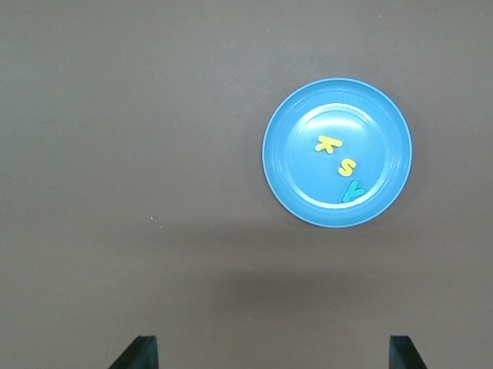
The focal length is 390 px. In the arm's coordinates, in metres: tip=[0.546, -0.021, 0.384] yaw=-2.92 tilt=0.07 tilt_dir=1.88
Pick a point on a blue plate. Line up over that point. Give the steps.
Blue plate: at (383, 126)
Where the gripper would land: (290, 198)
Error right in the image ≈ 0.128 m
Error up in the image ≈ 0.094 m
Image right, in the arm's axes = (cos(yaw), sin(yaw)) = (cos(-2.92), sin(-2.92)) = (-0.976, -0.220)
Image up, in the arm's axes = (-sin(yaw), cos(yaw)) = (0.220, -0.976)
Move = error right × image right + error up × image up = 0.128 × (-0.976, -0.220) + 0.094 × (0.220, -0.976) = (-0.104, -0.120) m
New position = tip + move = (0.546, -0.021) + (-0.104, -0.120) = (0.442, -0.141) m
Length of the move = √((-0.104)² + (-0.120)²) = 0.159 m
Already lined up (within 0.02 m)? 0.159 ≥ 0.02, so no
